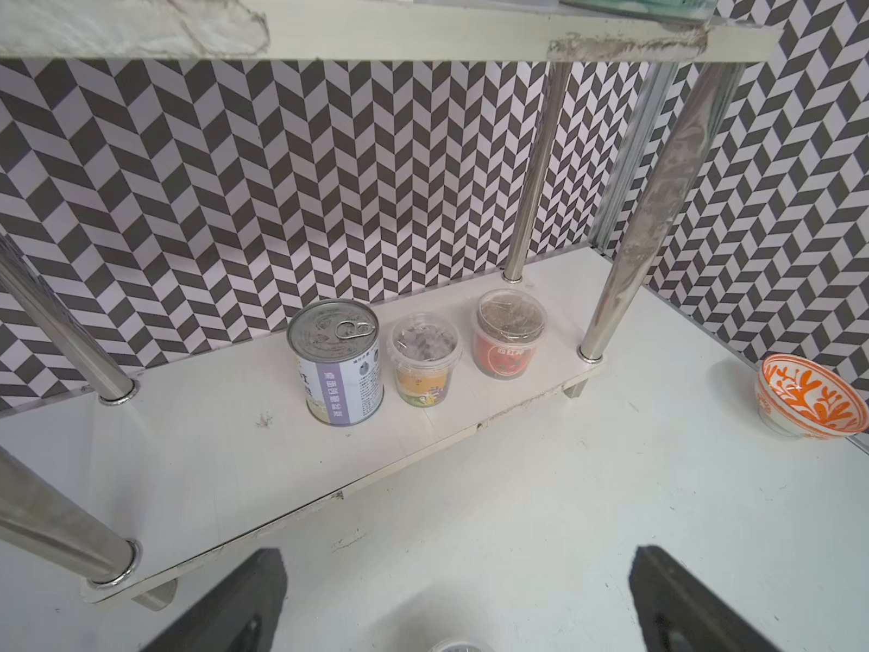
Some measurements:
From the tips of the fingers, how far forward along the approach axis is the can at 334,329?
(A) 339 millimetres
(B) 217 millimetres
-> B
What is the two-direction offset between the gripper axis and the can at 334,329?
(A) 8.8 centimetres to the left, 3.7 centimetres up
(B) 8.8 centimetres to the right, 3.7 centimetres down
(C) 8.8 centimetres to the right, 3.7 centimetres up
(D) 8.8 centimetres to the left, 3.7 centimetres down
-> D
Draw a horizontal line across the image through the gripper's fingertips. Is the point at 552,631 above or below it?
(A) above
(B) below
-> B
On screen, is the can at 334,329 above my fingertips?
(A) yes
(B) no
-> A
